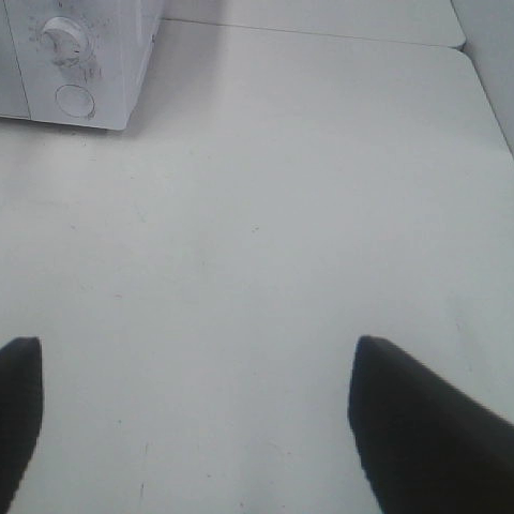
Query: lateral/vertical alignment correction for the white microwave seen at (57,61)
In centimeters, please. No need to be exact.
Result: left: 11; up: 5
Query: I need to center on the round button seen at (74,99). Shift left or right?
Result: left
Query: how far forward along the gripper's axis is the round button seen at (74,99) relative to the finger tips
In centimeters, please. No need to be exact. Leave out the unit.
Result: 41
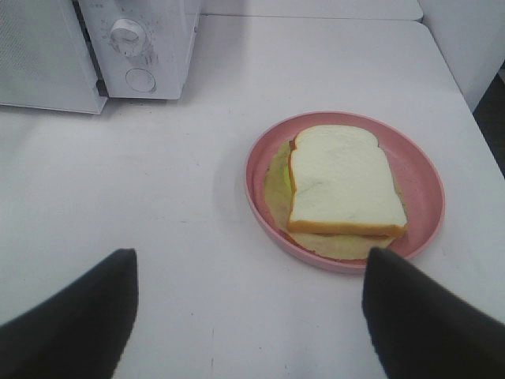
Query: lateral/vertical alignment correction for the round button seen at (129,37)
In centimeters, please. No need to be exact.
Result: left: 13; up: 6
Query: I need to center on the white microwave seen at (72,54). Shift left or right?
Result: left
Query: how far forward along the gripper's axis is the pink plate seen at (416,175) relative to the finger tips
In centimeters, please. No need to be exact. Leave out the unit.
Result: 32
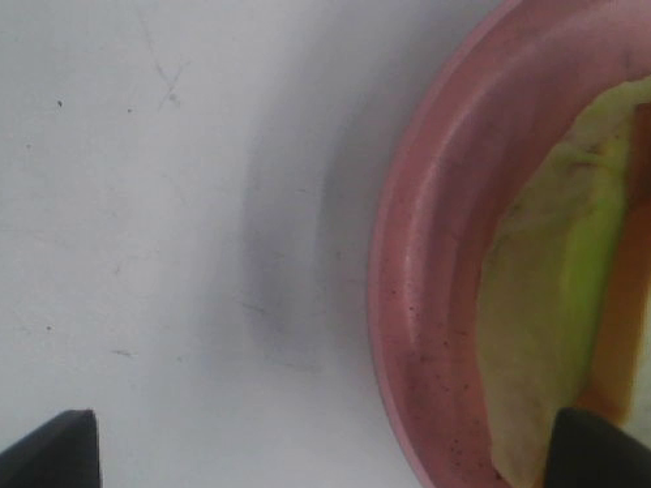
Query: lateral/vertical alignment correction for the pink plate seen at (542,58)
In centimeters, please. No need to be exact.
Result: right: 7; up: 7
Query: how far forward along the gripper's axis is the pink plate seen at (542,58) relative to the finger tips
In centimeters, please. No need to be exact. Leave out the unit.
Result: 11
